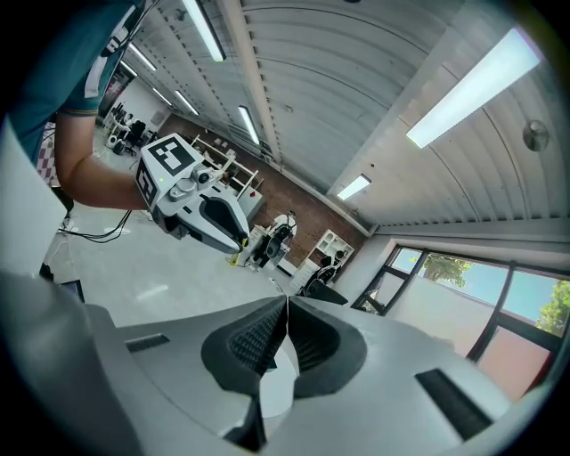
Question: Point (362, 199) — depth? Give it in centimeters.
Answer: 312.5cm

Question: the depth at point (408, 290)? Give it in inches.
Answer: 76.2in

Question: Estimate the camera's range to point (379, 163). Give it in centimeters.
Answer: 173.5cm

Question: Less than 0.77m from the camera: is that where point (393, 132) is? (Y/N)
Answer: N

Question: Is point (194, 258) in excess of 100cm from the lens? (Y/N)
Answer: Y

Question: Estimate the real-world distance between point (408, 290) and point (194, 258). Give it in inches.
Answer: 153.1in

